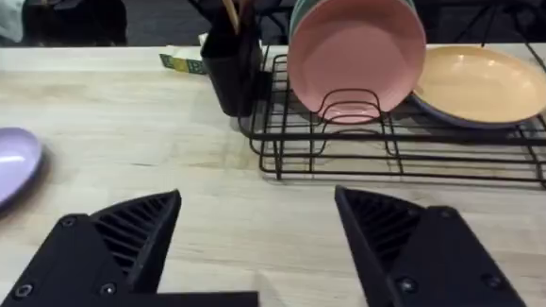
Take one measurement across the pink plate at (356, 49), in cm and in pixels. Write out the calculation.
True size: about 17.4 cm
Opposite edges: (289, 60), (423, 60)
Size in the image = 423 - 289 = 134 px
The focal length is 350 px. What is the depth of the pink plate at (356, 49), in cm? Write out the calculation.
Distance = focal length * true size / size in the image = 350 * 17.4 / 134 = 45.4 cm
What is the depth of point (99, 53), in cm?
71.4
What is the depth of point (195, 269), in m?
0.381
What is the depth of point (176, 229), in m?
0.417
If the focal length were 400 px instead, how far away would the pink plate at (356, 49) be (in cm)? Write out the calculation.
Distance = focal length * true size / size in the image = 400 * 17.4 / 134 = 51.9 cm
